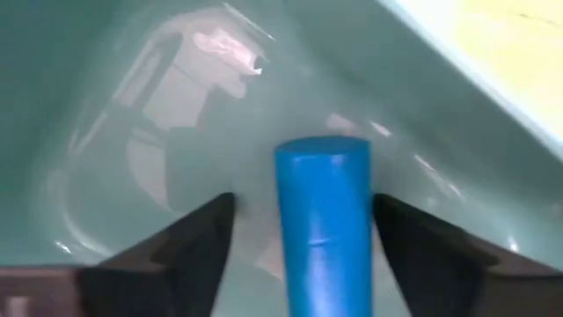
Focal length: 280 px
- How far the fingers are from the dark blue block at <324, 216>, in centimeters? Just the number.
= 1.8
